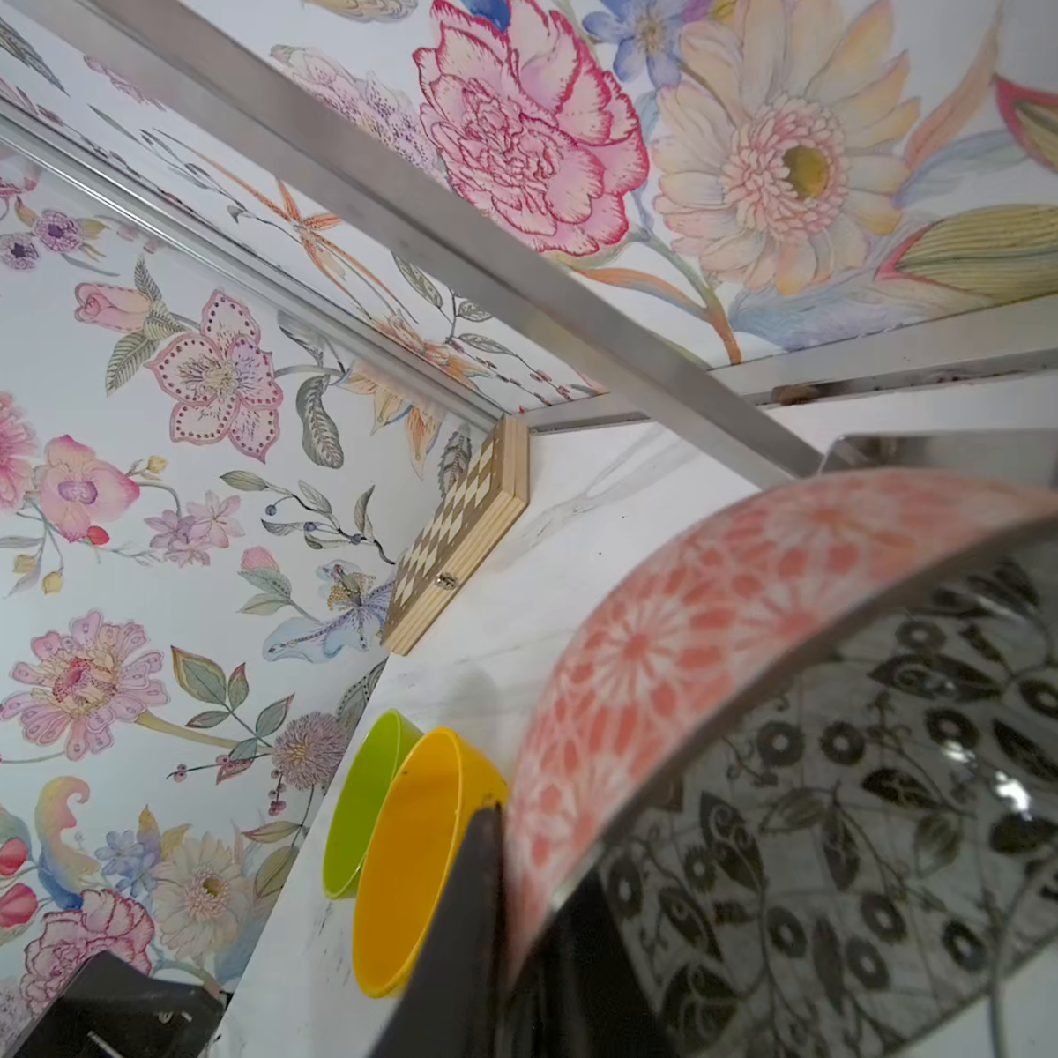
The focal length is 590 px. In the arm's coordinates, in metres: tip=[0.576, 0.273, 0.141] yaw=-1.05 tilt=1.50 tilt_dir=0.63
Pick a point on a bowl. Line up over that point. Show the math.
Bowl: pixel (393, 736)
Going straight down, the gripper lands at: (807, 954)
Offset right in the picture ≈ -0.290 m
Offset up in the picture ≈ 0.225 m
Picture right, in the arm's axes = (cos(yaw), sin(yaw)) = (cos(-1.05), sin(-1.05)) = (0.498, -0.867)
Picture up, in the arm's axes = (-sin(yaw), cos(yaw)) = (0.867, 0.498)
Move = offset right × picture right + offset up × picture up = -0.290 × (0.498, -0.867) + 0.225 × (0.867, 0.498) = (0.051, 0.363) m
Goal = tip + move = (0.576, 0.273) + (0.051, 0.363) = (0.627, 0.636) m
Length of the move = √(0.051² + 0.363²) = 0.367 m
Already lined up (within 0.02 m)? 0.367 ≥ 0.02, so no
